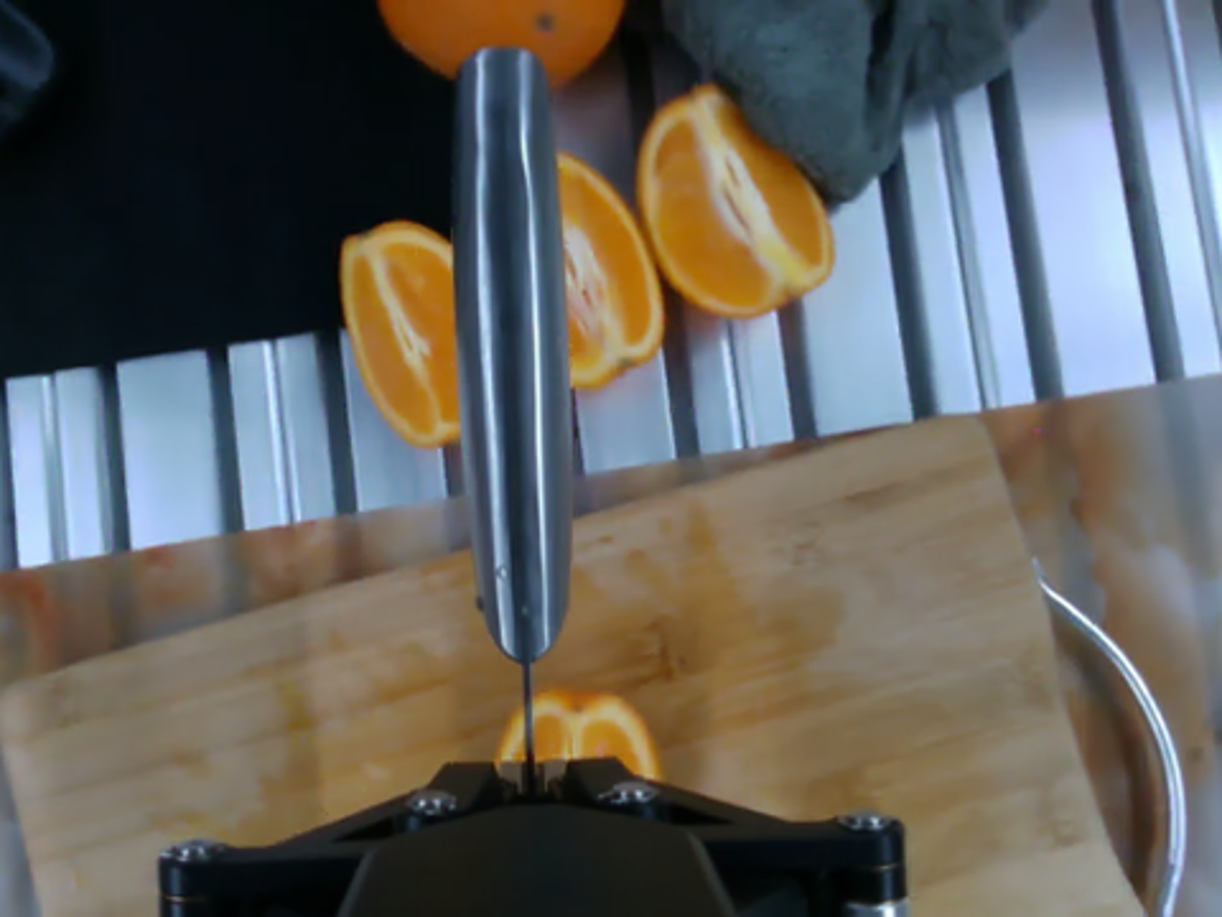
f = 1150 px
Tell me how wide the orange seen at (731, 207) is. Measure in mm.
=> Probably around 51 mm.
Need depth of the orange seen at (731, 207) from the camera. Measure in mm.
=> I'd estimate 361 mm.
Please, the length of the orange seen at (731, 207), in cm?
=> I'd say 7.2 cm.
